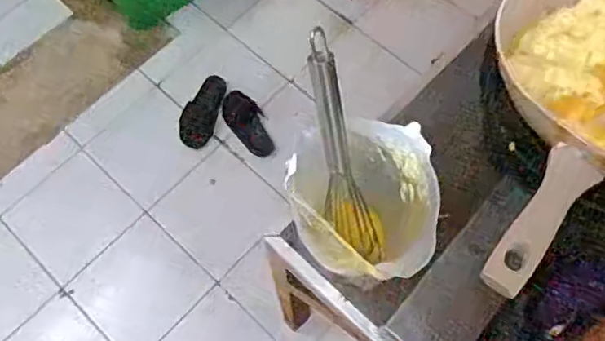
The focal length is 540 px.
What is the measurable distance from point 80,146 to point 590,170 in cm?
145.4

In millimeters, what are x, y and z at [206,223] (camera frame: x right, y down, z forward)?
(-284, 156, 1615)

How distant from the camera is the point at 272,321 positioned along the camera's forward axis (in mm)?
1520

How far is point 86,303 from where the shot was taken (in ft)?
5.090

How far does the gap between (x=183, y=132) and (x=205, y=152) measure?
0.088 m

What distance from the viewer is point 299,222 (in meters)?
0.599

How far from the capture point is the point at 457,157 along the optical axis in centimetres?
63.2

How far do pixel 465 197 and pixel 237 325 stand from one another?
1058 millimetres

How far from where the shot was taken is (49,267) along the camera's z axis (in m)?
1.564

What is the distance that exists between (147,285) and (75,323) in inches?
8.58

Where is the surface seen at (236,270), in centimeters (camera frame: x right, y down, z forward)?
(-18.9, 28.8, 156.8)

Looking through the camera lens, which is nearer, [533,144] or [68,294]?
[533,144]

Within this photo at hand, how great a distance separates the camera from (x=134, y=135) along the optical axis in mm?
1663

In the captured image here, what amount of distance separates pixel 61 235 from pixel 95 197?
144 millimetres

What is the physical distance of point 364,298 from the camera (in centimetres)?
65.5

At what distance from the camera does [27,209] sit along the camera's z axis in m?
1.592

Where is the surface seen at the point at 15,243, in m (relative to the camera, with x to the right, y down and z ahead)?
(-0.831, 0.212, 1.580)

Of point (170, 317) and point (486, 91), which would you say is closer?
point (486, 91)

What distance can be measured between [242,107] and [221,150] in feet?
0.513

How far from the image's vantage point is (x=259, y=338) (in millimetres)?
1517

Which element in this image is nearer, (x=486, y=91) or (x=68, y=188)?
(x=486, y=91)
